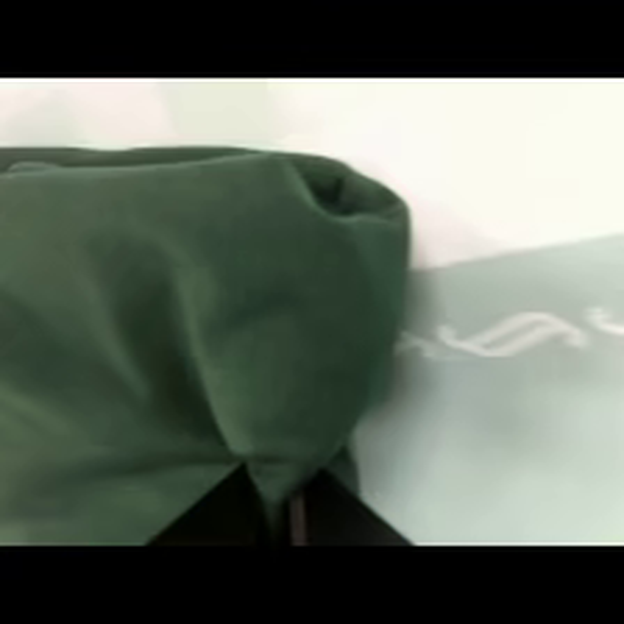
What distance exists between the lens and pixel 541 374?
0.507 feet

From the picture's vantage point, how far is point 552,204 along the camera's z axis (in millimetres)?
142

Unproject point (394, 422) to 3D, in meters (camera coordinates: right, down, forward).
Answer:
(0.035, 0.022, 0.183)

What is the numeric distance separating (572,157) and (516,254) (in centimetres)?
2.4

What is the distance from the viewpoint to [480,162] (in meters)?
0.148

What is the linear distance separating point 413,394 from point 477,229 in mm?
48

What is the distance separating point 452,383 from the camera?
0.554 ft

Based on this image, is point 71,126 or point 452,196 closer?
point 452,196

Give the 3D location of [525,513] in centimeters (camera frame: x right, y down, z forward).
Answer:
(6.7, 4.4, 16.7)

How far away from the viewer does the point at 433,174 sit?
15.5 cm

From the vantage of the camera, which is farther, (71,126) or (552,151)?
(71,126)

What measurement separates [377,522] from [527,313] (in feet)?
0.200

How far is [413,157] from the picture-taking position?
6.17 inches

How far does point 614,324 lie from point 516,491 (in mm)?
51

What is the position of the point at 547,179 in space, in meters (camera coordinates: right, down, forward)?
(0.061, -0.037, 0.141)

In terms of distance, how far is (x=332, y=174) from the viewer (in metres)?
0.165

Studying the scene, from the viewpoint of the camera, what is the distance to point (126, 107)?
0.204 metres

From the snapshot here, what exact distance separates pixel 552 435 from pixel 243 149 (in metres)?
0.113

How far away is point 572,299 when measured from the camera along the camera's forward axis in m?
0.146

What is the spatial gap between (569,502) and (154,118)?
161mm
